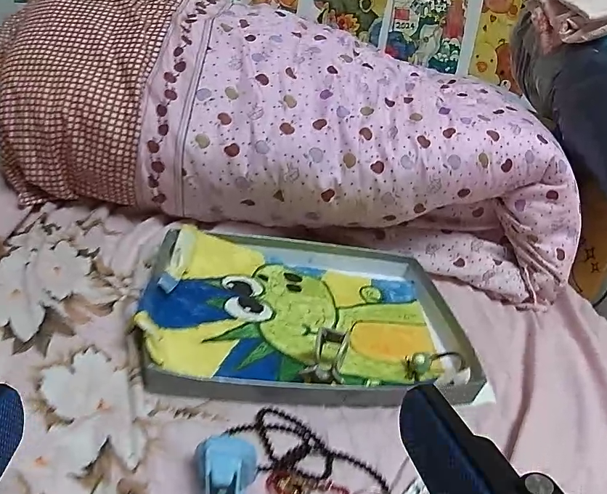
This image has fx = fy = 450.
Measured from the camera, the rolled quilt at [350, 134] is 0.575 m away.
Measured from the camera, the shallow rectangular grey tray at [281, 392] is 0.378 m away.
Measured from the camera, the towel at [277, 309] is 0.515 m away.
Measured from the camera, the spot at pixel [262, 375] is 0.414 m away.
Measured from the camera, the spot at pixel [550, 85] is 0.729 m away.
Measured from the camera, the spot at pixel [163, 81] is 0.551 m away.
